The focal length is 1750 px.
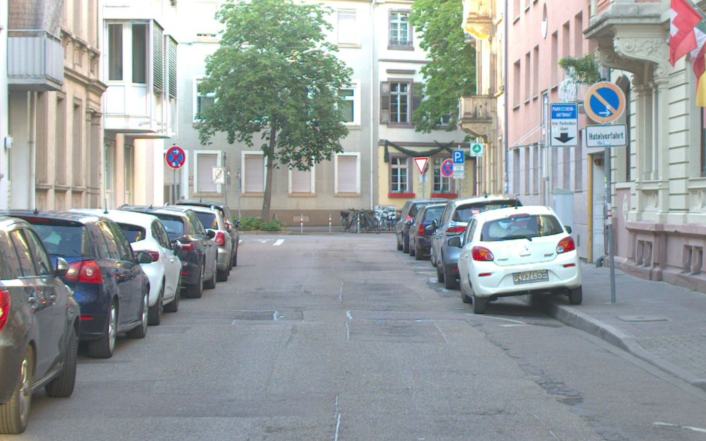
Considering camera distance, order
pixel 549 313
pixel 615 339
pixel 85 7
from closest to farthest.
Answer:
pixel 615 339 < pixel 549 313 < pixel 85 7

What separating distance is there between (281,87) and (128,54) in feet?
100

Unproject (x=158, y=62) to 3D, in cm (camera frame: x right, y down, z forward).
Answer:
(-544, -441, 4906)

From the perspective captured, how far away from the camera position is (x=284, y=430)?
12.1 meters

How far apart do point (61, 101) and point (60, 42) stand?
4.28 meters

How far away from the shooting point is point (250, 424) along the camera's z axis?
40.6 ft

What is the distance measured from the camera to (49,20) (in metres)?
33.0

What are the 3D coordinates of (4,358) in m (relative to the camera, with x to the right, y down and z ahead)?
(-2.30, 0.90, 11.58)

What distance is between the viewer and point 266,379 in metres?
15.8

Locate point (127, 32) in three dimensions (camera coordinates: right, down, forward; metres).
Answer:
(-6.29, -5.22, 49.01)

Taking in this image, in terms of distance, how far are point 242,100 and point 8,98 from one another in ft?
159

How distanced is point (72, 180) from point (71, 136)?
0.97 meters

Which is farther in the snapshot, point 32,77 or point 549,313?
point 32,77

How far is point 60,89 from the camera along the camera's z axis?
121ft

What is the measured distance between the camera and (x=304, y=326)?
21392mm

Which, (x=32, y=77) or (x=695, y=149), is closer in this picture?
(x=695, y=149)

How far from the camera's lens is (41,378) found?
479 inches

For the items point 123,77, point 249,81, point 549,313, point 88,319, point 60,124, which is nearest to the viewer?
point 88,319

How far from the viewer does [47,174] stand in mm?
35005

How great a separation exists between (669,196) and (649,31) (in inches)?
128

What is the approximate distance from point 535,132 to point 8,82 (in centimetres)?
2558

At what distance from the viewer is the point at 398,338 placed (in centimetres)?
2007

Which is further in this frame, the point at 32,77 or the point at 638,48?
the point at 32,77
